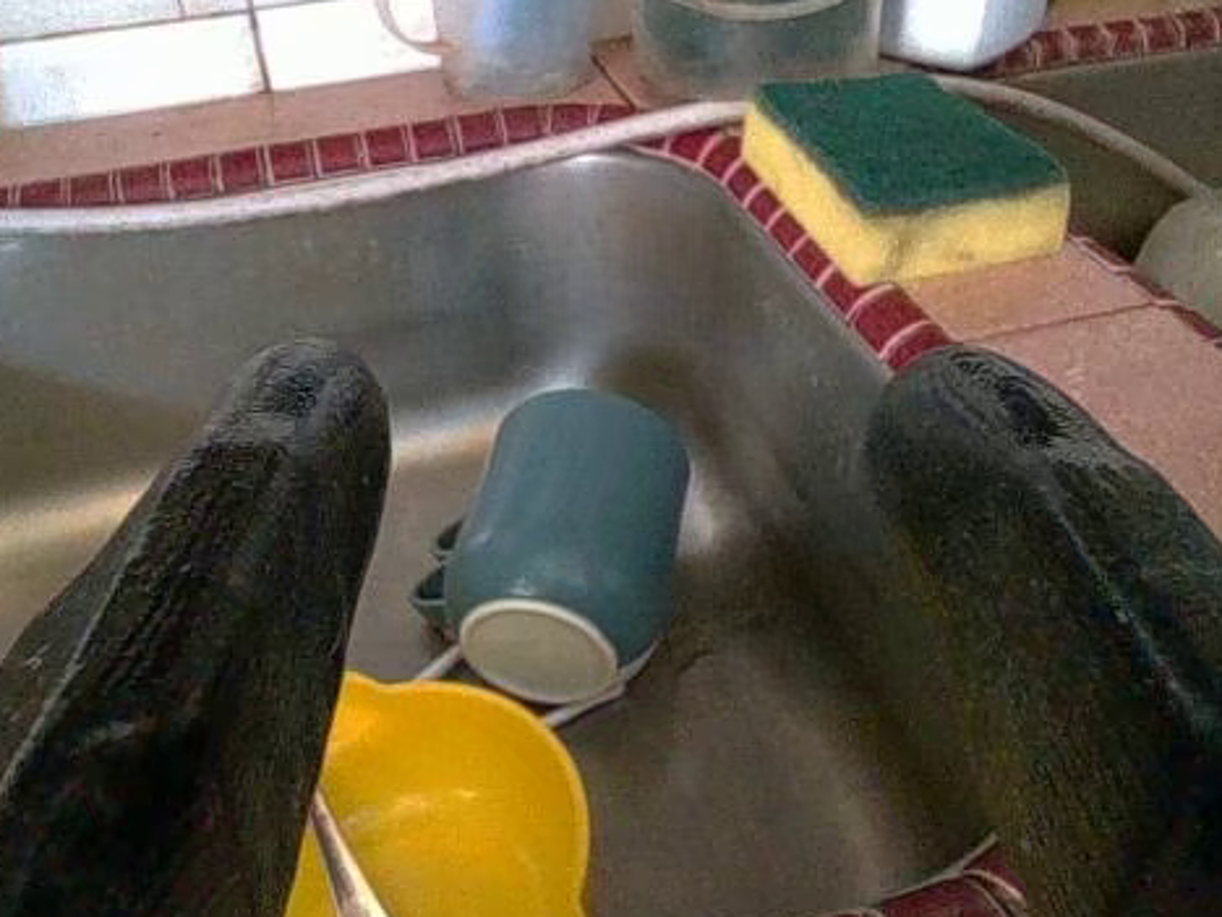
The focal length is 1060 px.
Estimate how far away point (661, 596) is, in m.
0.367
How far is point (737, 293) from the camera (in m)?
0.384
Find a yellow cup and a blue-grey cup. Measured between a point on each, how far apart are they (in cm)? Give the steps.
Yellow cup: pixel (450, 837), depth: about 31.5 cm
Blue-grey cup: pixel (567, 536), depth: about 36.0 cm
Offset across the image: about 8.9 cm
Depth offset = 36.0 - 31.5 = 4.5 cm
Straight-line distance = sqrt(offset across the image^2 + depth offset^2) = sqrt(8.9^2 + 4.5^2) = 10.0 cm
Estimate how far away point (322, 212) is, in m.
0.411
